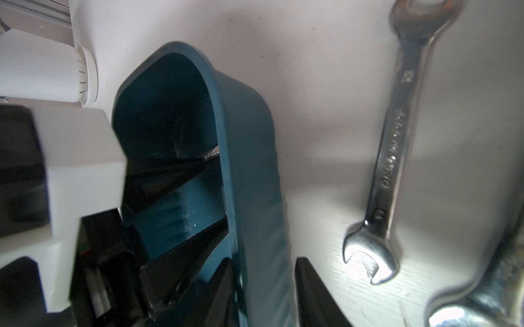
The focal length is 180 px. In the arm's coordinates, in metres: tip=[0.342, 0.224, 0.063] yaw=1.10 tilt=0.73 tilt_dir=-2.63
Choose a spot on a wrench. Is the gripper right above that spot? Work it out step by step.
Wrench: at (417, 27)
Where the gripper would land: (262, 267)
Error right in the image ≈ 0.057 m
Error up in the image ≈ 0.112 m
Image right, in the arm's axes = (cos(yaw), sin(yaw)) = (cos(1.10), sin(1.10)) = (0.454, 0.891)
Image up, in the arm's axes = (-sin(yaw), cos(yaw)) = (-0.891, 0.454)
Move = error right × image right + error up × image up = 0.057 × (0.454, 0.891) + 0.112 × (-0.891, 0.454) = (-0.074, 0.102) m
Goal = tip + move = (0.342, 0.224) + (-0.074, 0.102) = (0.268, 0.326) m
Distance to move = √((-0.074)² + 0.102²) = 0.126 m
Lined up (within 0.02 m)? 0.126 ≥ 0.02, so no
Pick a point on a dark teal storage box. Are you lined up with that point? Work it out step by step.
Dark teal storage box: at (168, 111)
Where the gripper would land: (262, 267)
Error right in the image ≈ -0.134 m
Error up in the image ≈ 0.090 m
Image right, in the arm's axes = (cos(yaw), sin(yaw)) = (cos(1.10), sin(1.10)) = (0.454, 0.891)
Image up, in the arm's axes = (-sin(yaw), cos(yaw)) = (-0.891, 0.454)
Move = error right × image right + error up × image up = -0.134 × (0.454, 0.891) + 0.090 × (-0.891, 0.454) = (-0.141, -0.079) m
Goal = tip + move = (0.342, 0.224) + (-0.141, -0.079) = (0.201, 0.145) m
Distance to move = √((-0.141)² + (-0.079)²) = 0.162 m
Lined up (within 0.02 m)? 0.162 ≥ 0.02, so no
